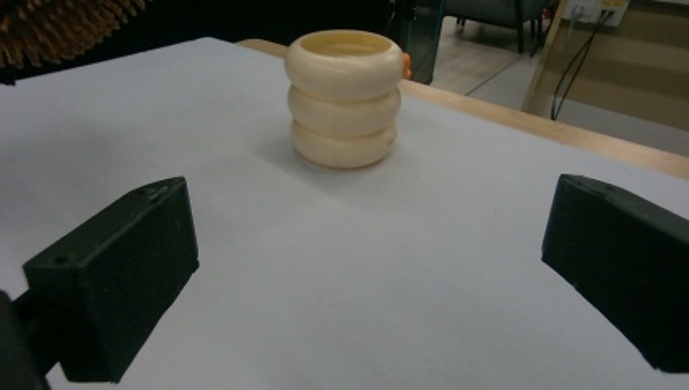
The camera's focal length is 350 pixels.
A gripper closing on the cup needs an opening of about 98 millimetres.
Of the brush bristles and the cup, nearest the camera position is the brush bristles.
